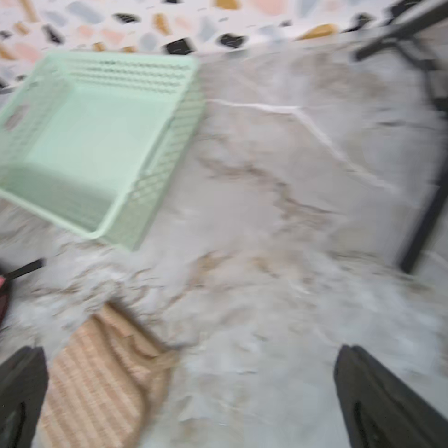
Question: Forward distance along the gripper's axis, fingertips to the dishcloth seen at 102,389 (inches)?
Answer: 5.5

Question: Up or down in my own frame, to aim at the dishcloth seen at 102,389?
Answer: down

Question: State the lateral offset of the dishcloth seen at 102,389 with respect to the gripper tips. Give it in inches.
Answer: left: 3.8

